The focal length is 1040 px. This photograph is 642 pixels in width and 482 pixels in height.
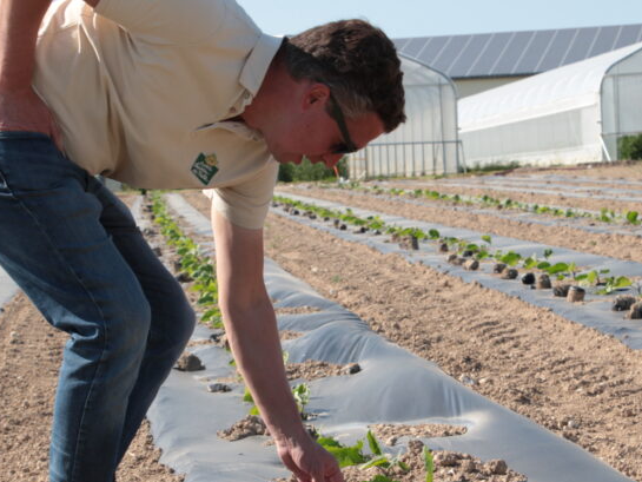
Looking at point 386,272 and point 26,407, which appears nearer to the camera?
point 26,407

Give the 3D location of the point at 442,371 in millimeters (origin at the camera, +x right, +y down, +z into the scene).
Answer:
(452, 487, 3876)

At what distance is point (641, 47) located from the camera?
74.1ft

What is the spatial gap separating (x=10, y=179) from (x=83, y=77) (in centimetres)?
25

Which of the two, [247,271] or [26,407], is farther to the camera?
[26,407]

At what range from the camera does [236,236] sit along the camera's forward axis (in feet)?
7.78

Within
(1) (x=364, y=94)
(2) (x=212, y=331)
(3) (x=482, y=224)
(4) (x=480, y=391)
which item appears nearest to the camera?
(1) (x=364, y=94)

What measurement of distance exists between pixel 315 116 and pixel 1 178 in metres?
0.62

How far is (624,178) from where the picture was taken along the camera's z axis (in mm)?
17025

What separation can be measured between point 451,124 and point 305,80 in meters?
24.2

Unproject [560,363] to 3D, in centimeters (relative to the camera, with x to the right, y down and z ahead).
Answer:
(99, 51, 431)

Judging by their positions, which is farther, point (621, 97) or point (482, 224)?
point (621, 97)

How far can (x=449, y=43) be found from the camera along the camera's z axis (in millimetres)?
42432

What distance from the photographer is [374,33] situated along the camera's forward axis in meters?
2.03

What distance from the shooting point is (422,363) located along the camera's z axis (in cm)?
398

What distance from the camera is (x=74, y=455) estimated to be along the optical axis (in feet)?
6.58

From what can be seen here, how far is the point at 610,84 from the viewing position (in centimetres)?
2276

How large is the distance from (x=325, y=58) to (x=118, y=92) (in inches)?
16.5

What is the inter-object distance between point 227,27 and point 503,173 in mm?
21593

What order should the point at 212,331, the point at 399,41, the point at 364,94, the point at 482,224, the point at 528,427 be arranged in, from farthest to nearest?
the point at 399,41, the point at 482,224, the point at 212,331, the point at 528,427, the point at 364,94

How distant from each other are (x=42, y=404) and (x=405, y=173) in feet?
73.8

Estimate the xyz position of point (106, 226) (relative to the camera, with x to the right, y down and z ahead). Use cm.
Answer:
(-47, -3, 229)

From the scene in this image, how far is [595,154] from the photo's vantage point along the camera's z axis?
23.1m
